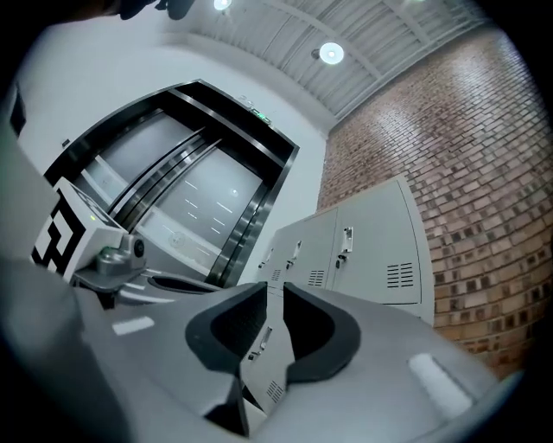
1. Do you think point (313,246) or point (347,180) is closer to the camera?
point (313,246)
2. Tell me the distance between the camera and the locker handle at (264,337). (in cm)
46.2 centimeters
3. Tell me the distance between point (168,143) and the locker handle at (264,337). (in cm)
176.3 centimeters
4. Could you estimate how far point (168,143) is from the camera? (in cm)
99.4 centimeters
5. What depth does the camera see point (320,148) at? (in cm)
243.4 centimeters
6. Work out whether point (172,182) or point (295,185) is the more distant one.
point (295,185)
